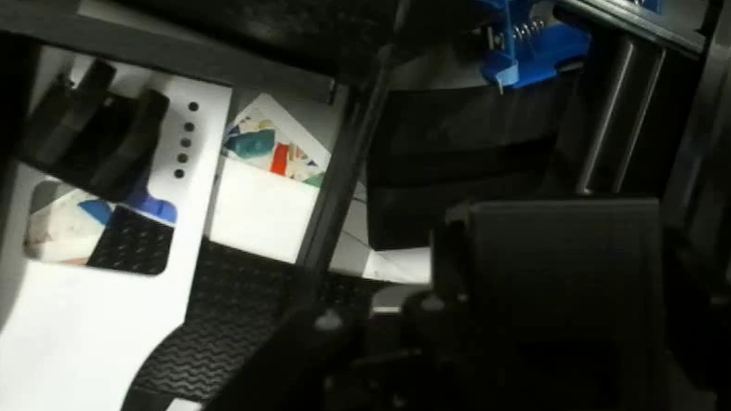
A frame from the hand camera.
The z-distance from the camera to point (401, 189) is 28 cm.
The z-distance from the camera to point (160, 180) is 27 cm.
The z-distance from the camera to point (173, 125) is 27 cm.
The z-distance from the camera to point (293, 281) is 28 cm.
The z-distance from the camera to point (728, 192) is 21 cm.
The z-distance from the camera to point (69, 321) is 26 cm.
